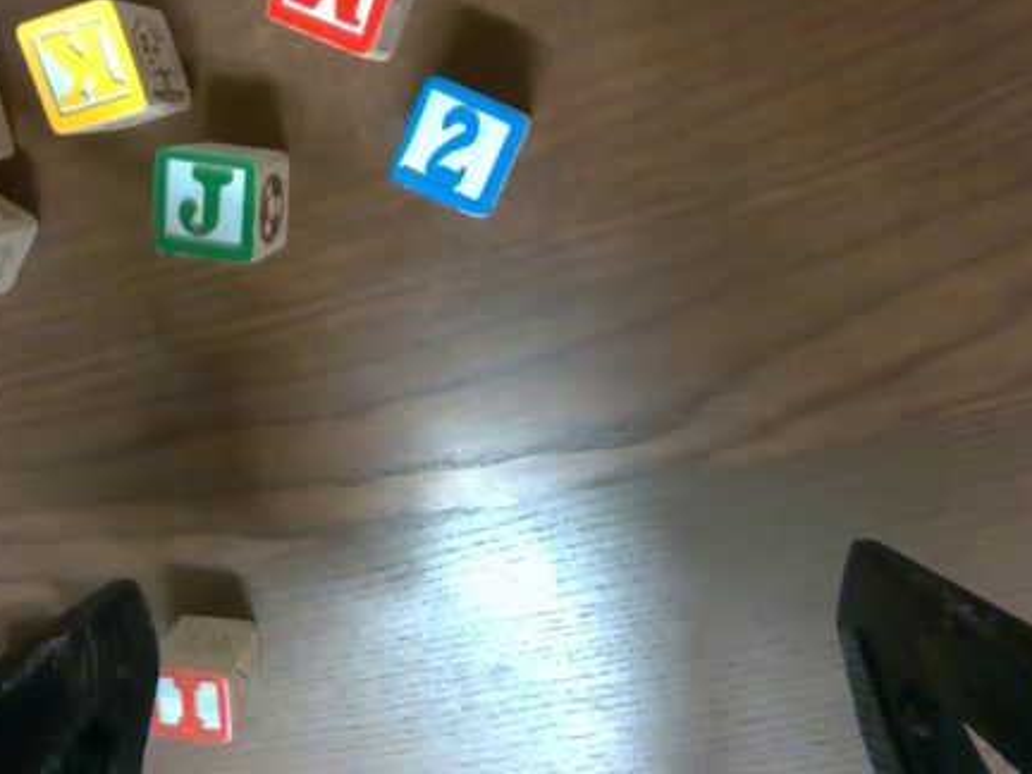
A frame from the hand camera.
1. is the yellowish cube at <101, 48> over 7.1 cm wide
Nope.
2. How far should the jaws open to grab the green cube at <223, 185> (centimetres)?
3.8 cm.
3. Distance from the green cube at <223, 185> to the yellowish cube at <101, 48> (centimetres)?
4.8 cm.
